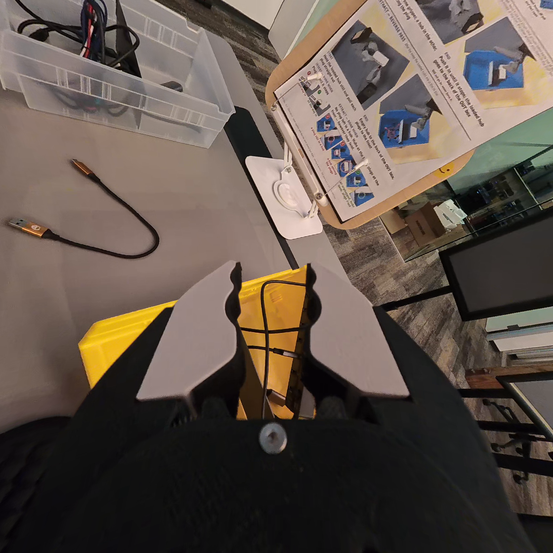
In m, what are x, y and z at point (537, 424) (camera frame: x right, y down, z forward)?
(0.672, 0.383, 0.598)

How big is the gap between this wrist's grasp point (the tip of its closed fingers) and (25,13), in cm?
59.6

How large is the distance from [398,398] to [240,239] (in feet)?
1.36

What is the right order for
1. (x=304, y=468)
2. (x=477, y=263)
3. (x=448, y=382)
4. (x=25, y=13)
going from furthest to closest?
(x=477, y=263), (x=25, y=13), (x=448, y=382), (x=304, y=468)

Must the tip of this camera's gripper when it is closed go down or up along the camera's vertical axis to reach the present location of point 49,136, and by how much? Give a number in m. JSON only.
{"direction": "up", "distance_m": 0.188}

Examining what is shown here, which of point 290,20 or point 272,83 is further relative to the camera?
point 290,20

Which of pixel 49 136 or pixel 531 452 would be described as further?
pixel 531 452

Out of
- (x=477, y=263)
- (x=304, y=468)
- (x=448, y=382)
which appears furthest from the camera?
(x=477, y=263)

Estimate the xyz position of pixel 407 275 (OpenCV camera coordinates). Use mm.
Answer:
(1453, -11, 2563)

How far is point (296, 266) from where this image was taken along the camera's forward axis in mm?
514

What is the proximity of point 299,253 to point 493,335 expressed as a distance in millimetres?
4029

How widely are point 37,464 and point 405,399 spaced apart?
12.24 inches

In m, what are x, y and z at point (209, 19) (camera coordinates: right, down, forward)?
(-0.627, -2.411, 2.173)

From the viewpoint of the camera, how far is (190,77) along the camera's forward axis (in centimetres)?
50.9

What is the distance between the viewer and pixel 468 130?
0.32 m

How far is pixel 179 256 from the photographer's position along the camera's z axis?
0.37 m

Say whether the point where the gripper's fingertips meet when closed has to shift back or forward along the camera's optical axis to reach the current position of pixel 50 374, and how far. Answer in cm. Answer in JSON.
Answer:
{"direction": "forward", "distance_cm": 9.5}

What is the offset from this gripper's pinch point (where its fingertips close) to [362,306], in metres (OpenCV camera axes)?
(0.036, 0.019, -0.051)

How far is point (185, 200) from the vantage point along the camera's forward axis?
1.353 feet

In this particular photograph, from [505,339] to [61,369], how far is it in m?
4.43

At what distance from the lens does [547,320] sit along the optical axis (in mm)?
2921

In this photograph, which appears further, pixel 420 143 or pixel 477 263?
pixel 477 263

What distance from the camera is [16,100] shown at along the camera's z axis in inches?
12.43

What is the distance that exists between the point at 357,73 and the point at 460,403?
486mm

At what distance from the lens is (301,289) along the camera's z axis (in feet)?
1.28

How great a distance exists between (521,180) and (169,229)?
7.02 meters

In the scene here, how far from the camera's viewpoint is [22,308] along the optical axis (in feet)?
0.81
